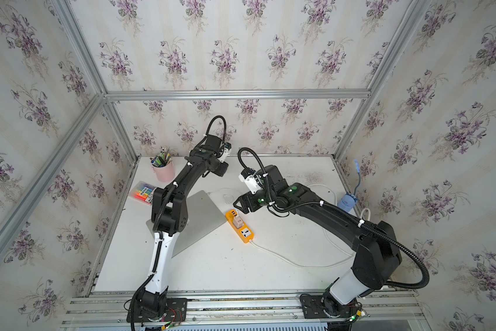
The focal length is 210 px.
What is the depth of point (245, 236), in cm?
88.5
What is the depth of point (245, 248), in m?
0.887
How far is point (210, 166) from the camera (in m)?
0.768
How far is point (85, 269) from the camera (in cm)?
83.6
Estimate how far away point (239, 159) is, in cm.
69.4
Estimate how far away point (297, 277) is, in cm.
82.7
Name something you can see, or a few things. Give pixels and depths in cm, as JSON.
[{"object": "white charger adapter", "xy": [238, 221], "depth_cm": 87.6}, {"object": "orange power strip", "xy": [245, 233], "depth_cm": 89.3}, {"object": "colourful sticky note pad", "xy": [141, 190], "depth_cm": 104.6}, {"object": "white power strip cord", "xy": [257, 245], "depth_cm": 88.8}, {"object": "silver laptop", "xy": [201, 208], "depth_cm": 100.8}, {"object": "pink pen cup", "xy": [162, 173], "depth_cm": 106.6}]
